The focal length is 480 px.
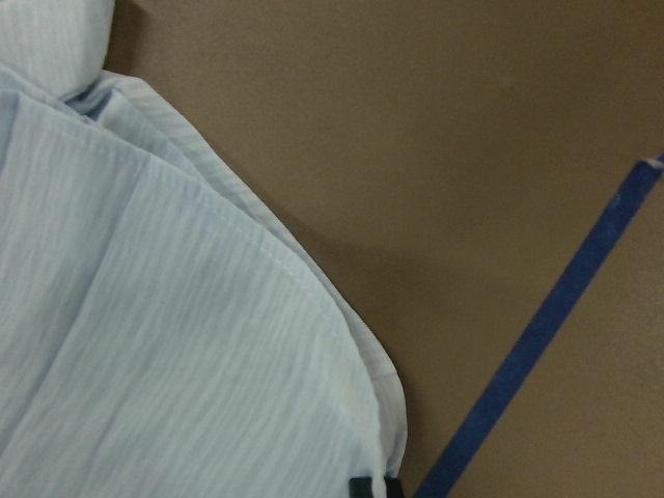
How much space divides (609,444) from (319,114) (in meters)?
0.164

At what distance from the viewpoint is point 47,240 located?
18.7cm

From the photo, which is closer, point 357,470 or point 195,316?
point 357,470

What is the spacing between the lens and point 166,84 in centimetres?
18.7

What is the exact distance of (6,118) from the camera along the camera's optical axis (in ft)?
0.615

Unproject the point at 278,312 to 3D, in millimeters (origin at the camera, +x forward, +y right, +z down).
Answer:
(181, -21, 25)

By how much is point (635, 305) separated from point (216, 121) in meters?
0.171

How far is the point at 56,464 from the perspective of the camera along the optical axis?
184 millimetres

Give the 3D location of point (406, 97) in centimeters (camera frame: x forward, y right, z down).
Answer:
(18.2, 2.8, -5.7)

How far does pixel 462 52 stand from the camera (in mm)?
180

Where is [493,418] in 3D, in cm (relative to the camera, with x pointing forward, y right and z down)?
(17.9, 6.0, 6.4)

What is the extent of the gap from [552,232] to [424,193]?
49 mm

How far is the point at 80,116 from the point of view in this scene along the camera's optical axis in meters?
0.190

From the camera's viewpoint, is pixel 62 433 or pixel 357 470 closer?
pixel 357 470

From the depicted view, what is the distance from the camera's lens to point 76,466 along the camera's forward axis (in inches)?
7.23

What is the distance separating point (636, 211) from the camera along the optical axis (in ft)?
0.576

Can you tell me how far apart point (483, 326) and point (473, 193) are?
0.163 ft

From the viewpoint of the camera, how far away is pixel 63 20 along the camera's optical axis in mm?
190

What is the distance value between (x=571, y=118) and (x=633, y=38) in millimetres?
37

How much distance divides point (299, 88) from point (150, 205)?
0.241 ft
